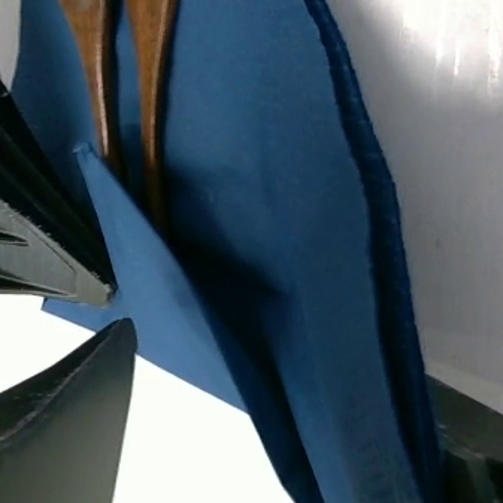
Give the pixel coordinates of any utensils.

(x=139, y=23)

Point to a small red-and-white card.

I can't find the small red-and-white card in this picture.

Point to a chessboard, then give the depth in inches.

The camera can't see the chessboard from here.

